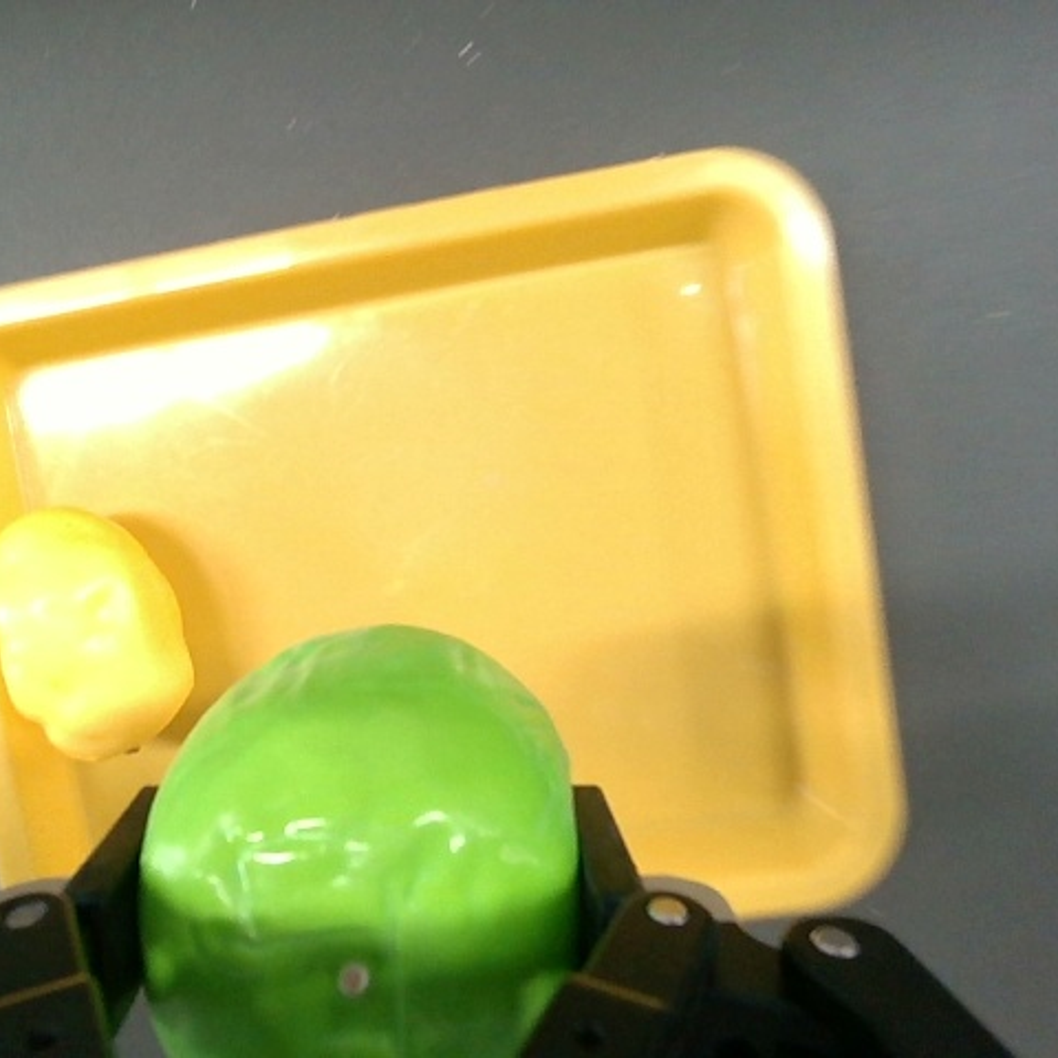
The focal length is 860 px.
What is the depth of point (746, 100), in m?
0.303
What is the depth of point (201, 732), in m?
0.136
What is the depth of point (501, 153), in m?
0.311
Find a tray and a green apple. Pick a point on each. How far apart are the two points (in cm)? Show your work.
Tray: pixel (532, 419), depth ≈ 31.7 cm
Green apple: pixel (355, 893), depth ≈ 11.5 cm
Gap in the image plane ≈ 10.5 cm
Depth gap = 31.7 − 11.5 = 20.2 cm
Distance = √(gap in the image plane² + depth gap²) = √(10.5² + 20.2²) = 22.8 cm
